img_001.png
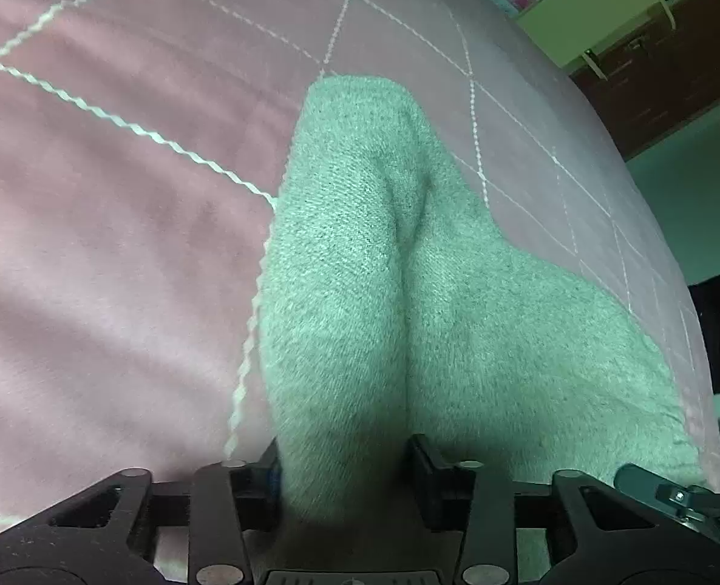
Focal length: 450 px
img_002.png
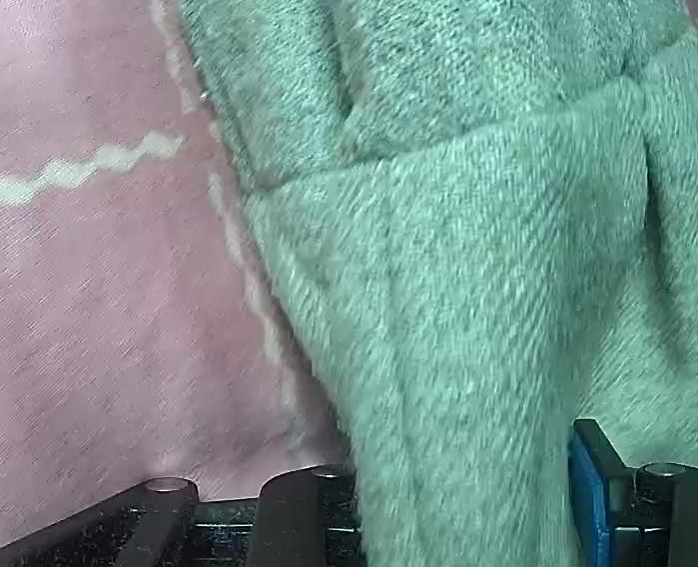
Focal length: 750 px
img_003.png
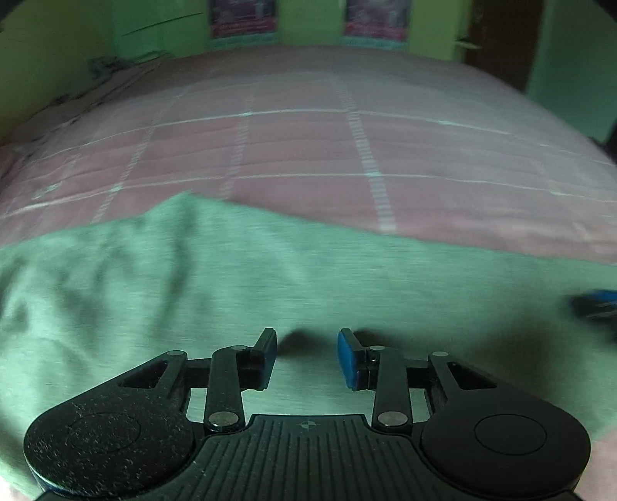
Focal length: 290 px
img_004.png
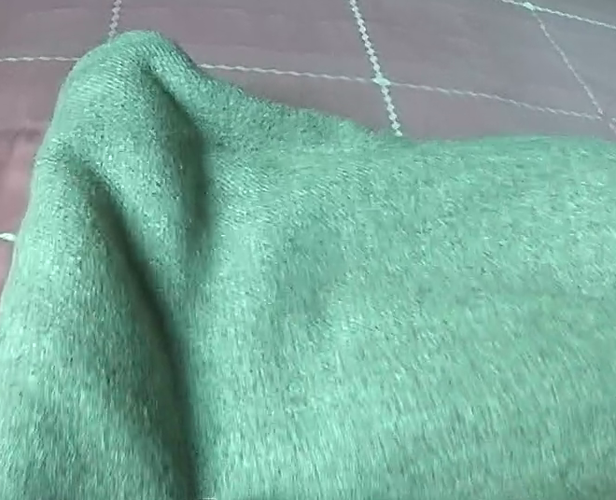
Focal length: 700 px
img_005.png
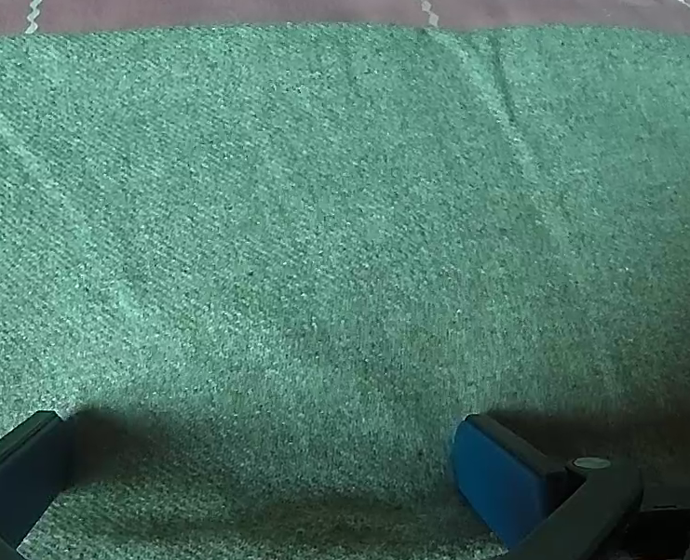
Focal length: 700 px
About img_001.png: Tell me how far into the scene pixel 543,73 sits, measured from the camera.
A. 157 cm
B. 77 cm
B
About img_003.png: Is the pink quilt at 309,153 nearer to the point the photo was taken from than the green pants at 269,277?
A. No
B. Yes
A
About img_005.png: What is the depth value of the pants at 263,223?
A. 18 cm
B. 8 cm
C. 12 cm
A
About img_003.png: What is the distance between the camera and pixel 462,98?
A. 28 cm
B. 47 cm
B
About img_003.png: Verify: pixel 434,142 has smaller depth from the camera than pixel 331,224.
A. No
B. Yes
A
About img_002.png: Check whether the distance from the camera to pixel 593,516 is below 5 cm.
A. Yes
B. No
B
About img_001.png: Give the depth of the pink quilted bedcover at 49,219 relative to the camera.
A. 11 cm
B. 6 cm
A
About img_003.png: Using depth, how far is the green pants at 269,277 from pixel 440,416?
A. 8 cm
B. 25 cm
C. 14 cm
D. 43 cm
C
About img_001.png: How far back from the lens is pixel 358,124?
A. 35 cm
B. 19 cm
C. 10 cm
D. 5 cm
B
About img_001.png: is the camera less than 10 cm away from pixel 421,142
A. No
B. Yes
A
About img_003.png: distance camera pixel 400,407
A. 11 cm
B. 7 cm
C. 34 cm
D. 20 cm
B
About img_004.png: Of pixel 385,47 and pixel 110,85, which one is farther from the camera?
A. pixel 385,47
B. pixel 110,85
A
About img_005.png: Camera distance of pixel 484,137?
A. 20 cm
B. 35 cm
A
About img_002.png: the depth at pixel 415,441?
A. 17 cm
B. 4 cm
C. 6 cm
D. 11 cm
D
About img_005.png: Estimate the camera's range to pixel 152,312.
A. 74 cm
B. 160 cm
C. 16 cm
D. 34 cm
C
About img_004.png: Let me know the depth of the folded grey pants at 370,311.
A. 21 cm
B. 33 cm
A
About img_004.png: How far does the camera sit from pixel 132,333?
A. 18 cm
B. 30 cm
A
